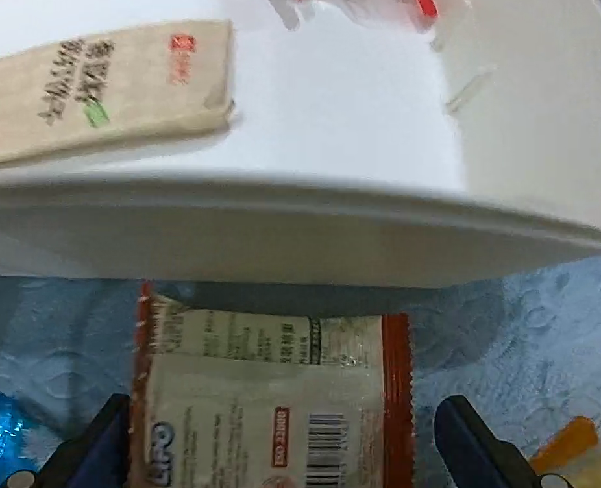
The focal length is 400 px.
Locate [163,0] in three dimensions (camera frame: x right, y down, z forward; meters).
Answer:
(-0.064, -0.121, 0.161)

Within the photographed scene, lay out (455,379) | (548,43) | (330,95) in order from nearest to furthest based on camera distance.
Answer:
1. (548,43)
2. (455,379)
3. (330,95)

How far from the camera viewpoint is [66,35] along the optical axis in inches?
5.91

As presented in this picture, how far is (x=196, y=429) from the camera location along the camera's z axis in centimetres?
9.4

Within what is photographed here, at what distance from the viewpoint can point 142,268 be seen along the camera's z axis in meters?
0.11

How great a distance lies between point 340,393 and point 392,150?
0.301ft

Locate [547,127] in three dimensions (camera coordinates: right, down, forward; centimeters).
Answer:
(6.8, -3.4, 9.1)

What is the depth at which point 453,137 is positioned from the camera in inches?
5.72

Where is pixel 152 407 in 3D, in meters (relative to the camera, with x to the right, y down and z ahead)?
(-0.039, 0.042, 0.094)

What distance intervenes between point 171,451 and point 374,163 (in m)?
0.12

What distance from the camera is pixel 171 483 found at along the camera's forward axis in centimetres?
8.8

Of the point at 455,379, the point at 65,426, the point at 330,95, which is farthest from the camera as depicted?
the point at 330,95

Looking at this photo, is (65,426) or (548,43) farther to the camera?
(65,426)

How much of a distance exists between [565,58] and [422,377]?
4.42 inches

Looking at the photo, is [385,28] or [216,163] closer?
[216,163]

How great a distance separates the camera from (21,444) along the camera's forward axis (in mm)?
95

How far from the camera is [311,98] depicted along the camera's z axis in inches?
5.98

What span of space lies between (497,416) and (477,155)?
0.320ft

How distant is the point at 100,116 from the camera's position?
0.12m

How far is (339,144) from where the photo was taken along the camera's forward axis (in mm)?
146

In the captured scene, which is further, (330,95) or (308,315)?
(330,95)

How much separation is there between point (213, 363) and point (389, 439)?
0.181 ft
